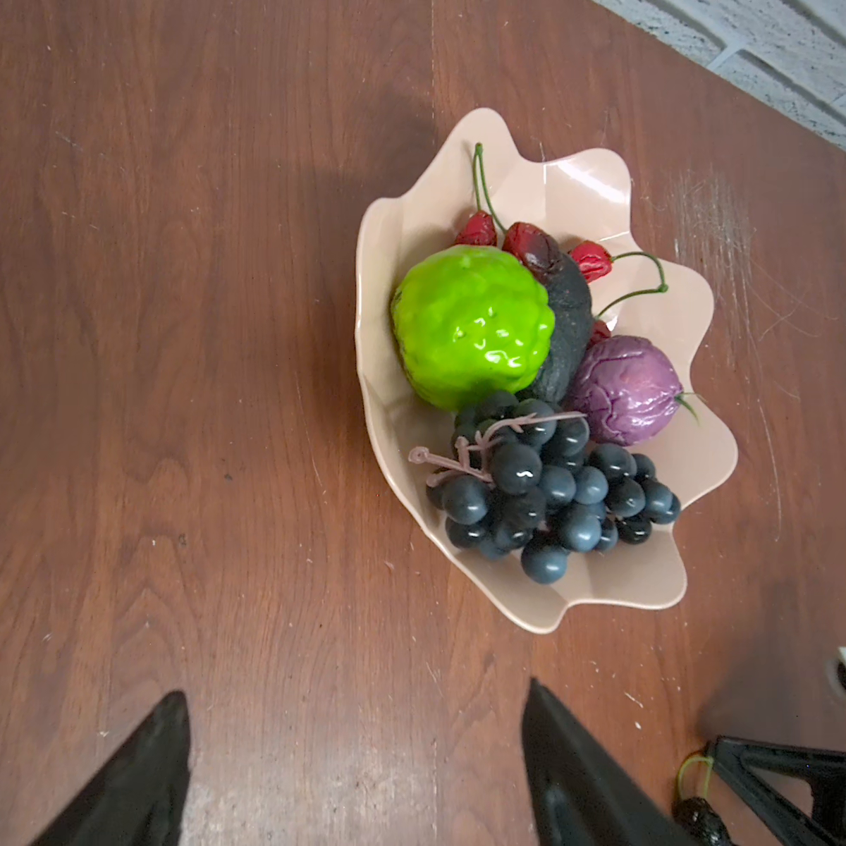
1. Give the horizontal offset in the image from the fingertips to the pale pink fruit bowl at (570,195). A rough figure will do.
14 cm right.
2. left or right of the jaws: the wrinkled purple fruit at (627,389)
Right.
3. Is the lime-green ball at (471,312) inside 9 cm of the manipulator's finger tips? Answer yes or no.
No.
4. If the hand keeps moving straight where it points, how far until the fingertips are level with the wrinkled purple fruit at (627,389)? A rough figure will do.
18 cm.
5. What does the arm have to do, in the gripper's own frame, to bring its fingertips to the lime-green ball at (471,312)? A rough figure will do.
6 cm right, 4 cm up, 16 cm forward.
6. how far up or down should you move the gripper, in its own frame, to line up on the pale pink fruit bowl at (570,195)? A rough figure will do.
8 cm up.
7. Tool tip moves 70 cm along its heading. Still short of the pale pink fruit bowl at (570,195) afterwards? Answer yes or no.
No.
